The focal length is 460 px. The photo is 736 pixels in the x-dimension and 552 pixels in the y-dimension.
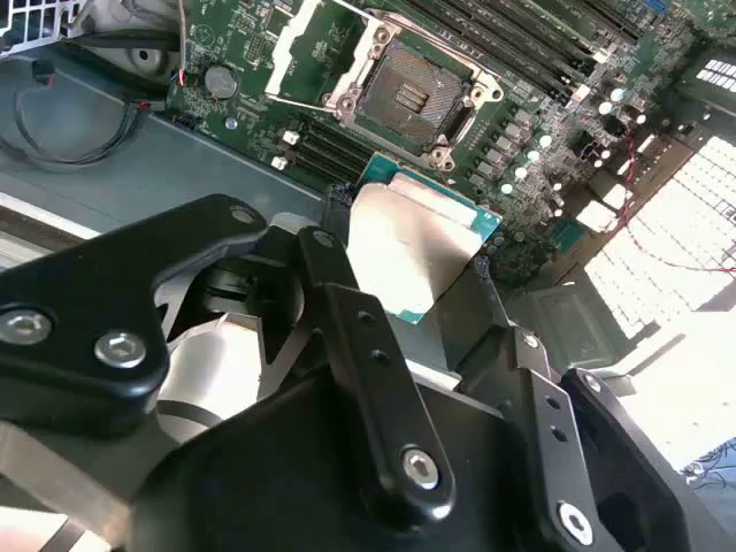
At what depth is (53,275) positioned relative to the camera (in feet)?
0.23

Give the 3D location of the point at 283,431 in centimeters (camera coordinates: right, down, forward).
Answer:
(-1.2, 2.3, 6.6)

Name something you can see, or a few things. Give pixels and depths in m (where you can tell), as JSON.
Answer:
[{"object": "cpu cover", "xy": [313, 46], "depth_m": 0.282}, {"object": "thin locking lever", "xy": [301, 104]}]

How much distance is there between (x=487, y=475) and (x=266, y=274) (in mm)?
67

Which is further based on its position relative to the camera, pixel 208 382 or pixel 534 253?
pixel 208 382

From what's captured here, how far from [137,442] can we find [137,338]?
0.01m

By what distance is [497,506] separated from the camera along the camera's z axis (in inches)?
2.82

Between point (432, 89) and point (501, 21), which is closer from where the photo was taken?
point (501, 21)

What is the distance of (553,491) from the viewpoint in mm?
70

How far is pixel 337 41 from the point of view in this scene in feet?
0.92

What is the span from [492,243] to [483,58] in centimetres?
13.5

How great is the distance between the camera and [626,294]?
280 millimetres

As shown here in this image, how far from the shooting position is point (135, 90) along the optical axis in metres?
0.31

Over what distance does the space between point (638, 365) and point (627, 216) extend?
11.0cm

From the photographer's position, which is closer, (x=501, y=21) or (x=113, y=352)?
(x=113, y=352)

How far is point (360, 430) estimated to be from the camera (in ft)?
0.22

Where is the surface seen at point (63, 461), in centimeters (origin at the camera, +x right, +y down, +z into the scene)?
(-3.9, 2.4, 5.8)

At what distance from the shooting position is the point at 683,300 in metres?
0.24
